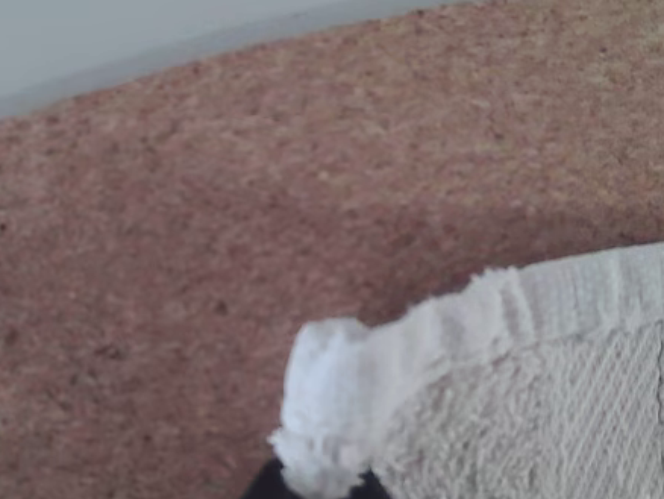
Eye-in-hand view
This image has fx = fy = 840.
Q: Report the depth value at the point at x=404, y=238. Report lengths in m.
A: The camera is 0.106m from the point at x=404, y=238.
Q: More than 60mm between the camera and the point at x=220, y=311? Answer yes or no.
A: Yes
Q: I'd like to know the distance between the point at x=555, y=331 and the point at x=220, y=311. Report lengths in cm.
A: Looks like 5.2cm.
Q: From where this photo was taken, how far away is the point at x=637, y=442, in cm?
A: Around 12.6cm.
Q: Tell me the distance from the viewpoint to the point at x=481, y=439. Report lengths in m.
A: 0.123m.
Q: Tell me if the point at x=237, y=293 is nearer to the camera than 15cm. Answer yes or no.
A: Yes
